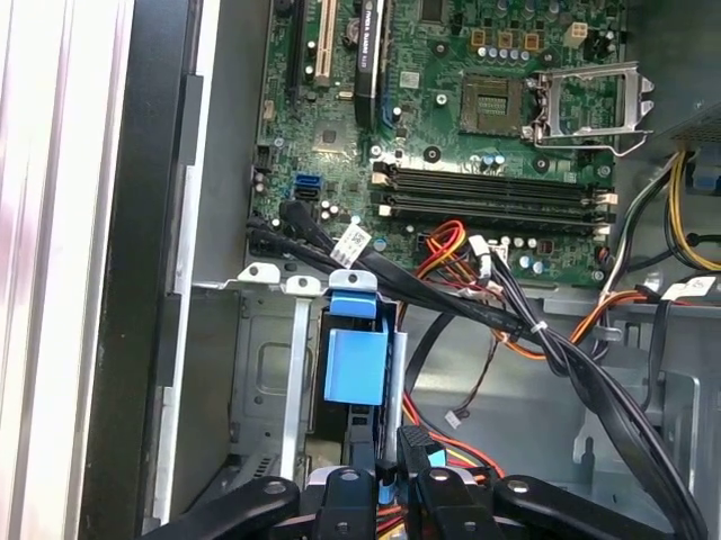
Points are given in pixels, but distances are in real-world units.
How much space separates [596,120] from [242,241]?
25.5 cm

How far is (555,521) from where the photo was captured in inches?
3.90

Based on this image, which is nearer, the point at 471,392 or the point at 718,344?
the point at 718,344

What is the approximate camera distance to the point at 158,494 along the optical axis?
0.151m

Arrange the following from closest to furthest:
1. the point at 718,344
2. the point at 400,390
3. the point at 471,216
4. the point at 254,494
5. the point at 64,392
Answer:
1. the point at 254,494
2. the point at 400,390
3. the point at 718,344
4. the point at 471,216
5. the point at 64,392

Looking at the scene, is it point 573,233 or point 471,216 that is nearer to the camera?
point 471,216

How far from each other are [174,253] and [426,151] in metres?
0.204

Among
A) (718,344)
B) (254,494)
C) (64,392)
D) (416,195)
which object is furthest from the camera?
(64,392)

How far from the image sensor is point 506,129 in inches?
12.03

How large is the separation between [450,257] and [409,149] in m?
0.093

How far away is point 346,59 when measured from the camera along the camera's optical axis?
1.010 ft

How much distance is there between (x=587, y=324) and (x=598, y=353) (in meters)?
0.019

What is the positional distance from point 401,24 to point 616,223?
0.205 metres

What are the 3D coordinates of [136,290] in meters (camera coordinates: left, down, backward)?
(0.073, 0.005, -0.147)

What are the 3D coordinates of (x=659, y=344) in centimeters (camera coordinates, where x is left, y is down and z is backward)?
(-15.7, 3.6, -23.0)

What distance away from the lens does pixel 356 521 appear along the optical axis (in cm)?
9.2

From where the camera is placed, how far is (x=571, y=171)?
30.6 centimetres

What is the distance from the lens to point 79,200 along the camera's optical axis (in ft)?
1.069

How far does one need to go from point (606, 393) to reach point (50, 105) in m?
0.409

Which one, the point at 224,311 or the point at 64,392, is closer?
the point at 224,311

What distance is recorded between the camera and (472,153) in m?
0.307

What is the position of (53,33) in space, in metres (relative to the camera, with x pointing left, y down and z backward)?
(0.226, -0.180, -0.329)

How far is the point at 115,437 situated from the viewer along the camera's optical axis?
5.72 inches
